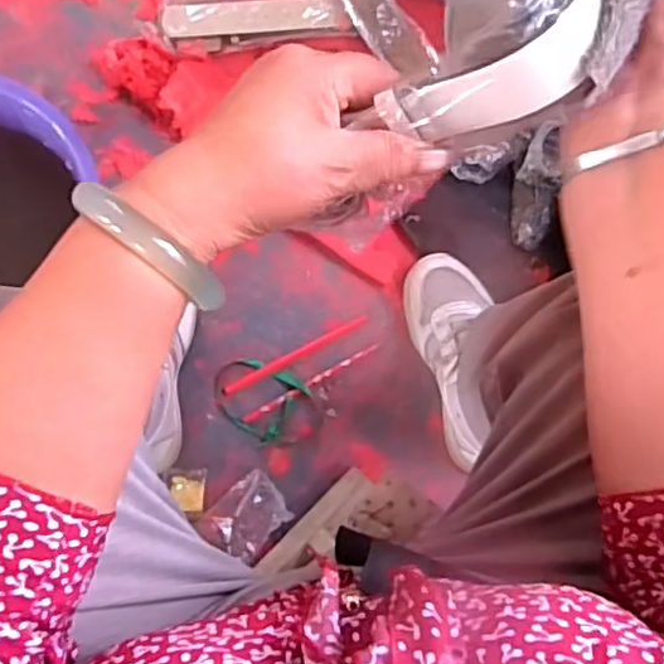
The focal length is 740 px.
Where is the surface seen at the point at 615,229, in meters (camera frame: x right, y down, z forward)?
(0.121, -0.044, 0.317)

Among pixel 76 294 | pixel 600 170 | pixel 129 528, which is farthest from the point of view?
pixel 129 528

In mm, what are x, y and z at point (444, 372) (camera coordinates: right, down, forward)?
(117, 42, 775)

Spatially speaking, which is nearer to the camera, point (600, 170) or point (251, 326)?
point (600, 170)

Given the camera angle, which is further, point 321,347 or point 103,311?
point 321,347

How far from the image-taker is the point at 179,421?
816mm

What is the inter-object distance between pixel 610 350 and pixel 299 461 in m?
0.546

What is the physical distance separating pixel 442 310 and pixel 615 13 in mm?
519

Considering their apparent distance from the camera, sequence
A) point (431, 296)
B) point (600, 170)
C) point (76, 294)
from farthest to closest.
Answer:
1. point (431, 296)
2. point (600, 170)
3. point (76, 294)

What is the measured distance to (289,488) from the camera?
2.728 feet

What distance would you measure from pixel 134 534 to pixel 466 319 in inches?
18.28

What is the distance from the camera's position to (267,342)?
2.743ft

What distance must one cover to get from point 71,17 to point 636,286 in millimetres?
770

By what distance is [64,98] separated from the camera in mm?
844

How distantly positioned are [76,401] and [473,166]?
2.115ft

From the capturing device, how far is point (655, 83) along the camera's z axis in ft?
0.985

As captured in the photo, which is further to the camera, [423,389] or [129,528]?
[423,389]

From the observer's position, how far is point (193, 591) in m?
0.426

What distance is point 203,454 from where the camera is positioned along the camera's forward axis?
2.702 feet

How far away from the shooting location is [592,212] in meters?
0.324

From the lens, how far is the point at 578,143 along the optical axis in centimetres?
32.5

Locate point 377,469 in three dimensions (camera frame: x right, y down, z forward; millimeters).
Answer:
(51, 155, 833)
